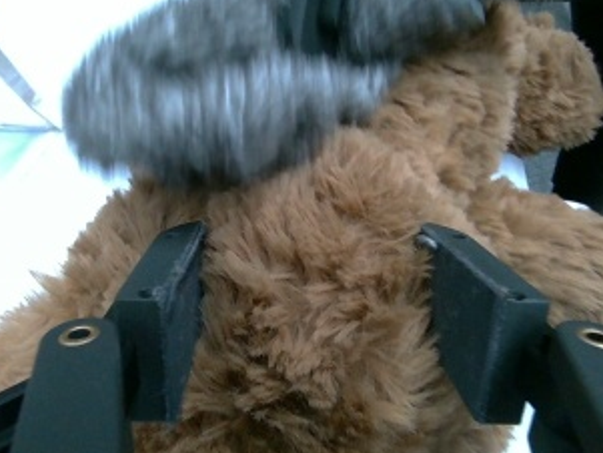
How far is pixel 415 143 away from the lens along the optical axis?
121 millimetres

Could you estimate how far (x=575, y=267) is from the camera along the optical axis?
11.6cm

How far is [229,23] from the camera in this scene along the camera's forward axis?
0.345 feet

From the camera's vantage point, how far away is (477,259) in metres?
0.080

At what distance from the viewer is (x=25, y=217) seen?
0.249 m

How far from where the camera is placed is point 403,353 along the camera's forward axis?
8.5 centimetres

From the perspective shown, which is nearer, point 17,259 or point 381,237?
point 381,237

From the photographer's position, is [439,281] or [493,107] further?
[493,107]

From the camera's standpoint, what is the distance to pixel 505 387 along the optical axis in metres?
0.073

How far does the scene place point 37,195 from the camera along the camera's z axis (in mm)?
258

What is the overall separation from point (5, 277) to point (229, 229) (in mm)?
199

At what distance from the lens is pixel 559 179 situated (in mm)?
483

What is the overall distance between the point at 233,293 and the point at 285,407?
2.4cm

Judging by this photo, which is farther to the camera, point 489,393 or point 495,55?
point 495,55

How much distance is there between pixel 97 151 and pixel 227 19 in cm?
4.5

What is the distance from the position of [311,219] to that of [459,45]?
9.5cm

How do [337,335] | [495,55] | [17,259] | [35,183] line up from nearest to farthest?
[337,335], [495,55], [17,259], [35,183]

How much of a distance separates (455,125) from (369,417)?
91 millimetres

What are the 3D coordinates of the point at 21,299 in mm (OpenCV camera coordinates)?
(-148, 39, 218)

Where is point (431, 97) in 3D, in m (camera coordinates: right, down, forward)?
(0.040, -0.040, 0.136)

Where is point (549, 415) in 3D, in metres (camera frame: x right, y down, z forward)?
(0.036, 0.028, 0.066)

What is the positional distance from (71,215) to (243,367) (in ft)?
0.688

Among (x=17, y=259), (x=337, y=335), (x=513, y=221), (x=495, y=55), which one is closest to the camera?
(x=337, y=335)
